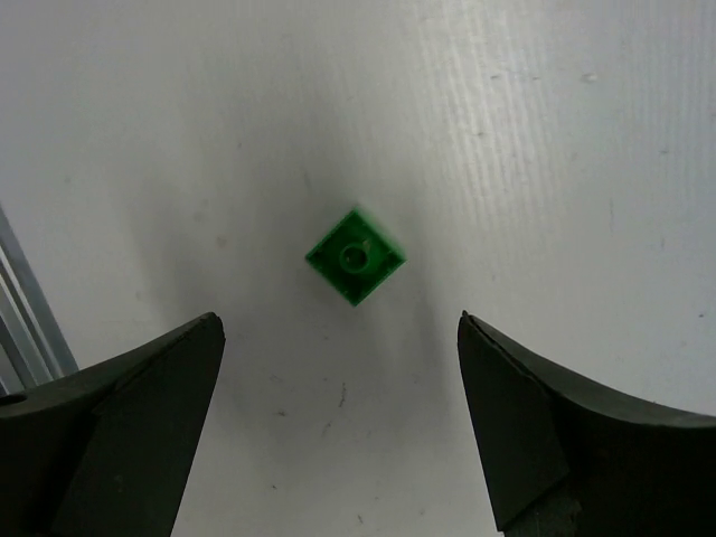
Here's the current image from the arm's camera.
### Distance from camera to the spot at pixel (476, 210): does it exceed 500 millimeters? True or false?
False.

### Depth estimate for the small green brick at (355, 256), please. Answer in millimetres. A rough figure will do. Digits only.
192

### Hey, which is nearer the camera, the spot at pixel (30, 403) or the spot at pixel (272, 465)?
spot at pixel (30, 403)

### In terms of distance from the camera, does the spot at pixel (520, 160) exceed the spot at pixel (144, 404)? True or false?
True.

### What's the camera depth reading for the spot at pixel (405, 93) in millimetres? A rough figure will do. Digits only.
189

### Could you estimate how far the spot at pixel (289, 338) is from the camera in millimetres? A rough figure will do. Digits only.
227

### how far is the small green brick at (355, 256) from the spot at pixel (476, 210) in real life
Answer in millimetres. A rough figure will do. Digits only.
60

